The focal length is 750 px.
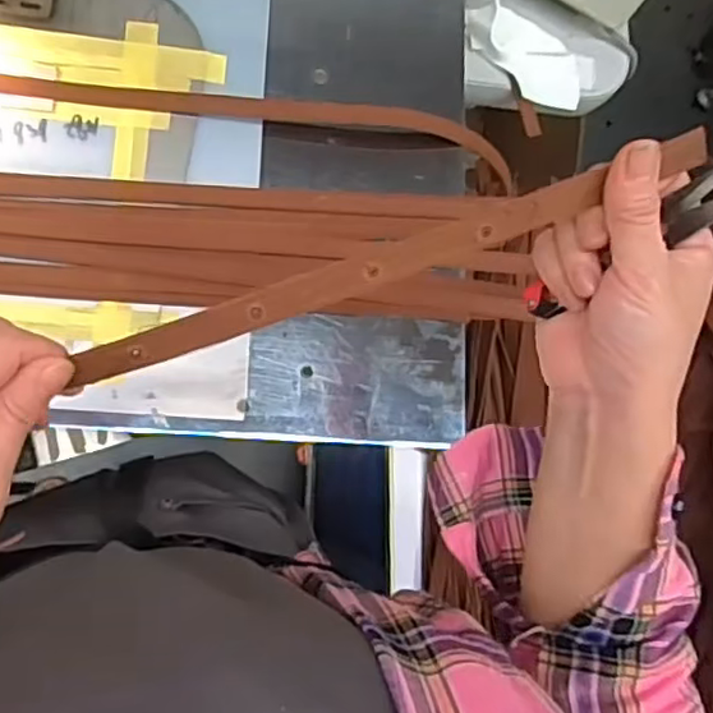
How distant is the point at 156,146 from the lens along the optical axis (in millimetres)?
553

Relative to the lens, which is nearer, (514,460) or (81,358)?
(81,358)

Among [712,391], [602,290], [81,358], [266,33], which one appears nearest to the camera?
[81,358]

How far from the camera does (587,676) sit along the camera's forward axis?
0.358 m

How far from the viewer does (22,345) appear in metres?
0.275

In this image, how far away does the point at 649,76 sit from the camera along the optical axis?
1.952 m

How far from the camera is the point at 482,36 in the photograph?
77.1cm

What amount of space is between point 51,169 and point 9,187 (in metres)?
0.033

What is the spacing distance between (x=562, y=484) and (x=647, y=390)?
0.064m

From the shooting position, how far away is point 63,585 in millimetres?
316

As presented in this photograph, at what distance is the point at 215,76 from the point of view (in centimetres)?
57.3

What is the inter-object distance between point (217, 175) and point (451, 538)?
32.0 centimetres

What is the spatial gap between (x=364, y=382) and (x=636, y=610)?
26.9 centimetres

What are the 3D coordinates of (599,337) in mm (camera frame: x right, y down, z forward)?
(101, -8, 324)

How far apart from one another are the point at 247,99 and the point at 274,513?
0.320 metres

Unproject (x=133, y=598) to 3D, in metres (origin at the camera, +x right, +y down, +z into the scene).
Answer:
(-0.087, 0.094, 0.294)

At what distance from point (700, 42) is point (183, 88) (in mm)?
1643

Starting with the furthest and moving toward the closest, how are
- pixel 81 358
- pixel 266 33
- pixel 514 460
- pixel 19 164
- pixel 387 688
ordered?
pixel 266 33, pixel 19 164, pixel 514 460, pixel 81 358, pixel 387 688

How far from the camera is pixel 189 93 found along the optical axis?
0.567 meters

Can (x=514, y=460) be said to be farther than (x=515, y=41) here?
No

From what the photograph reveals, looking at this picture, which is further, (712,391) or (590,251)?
(712,391)

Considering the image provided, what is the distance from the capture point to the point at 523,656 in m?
0.376

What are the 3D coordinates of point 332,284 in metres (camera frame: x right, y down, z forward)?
(-0.010, -0.030, 0.303)
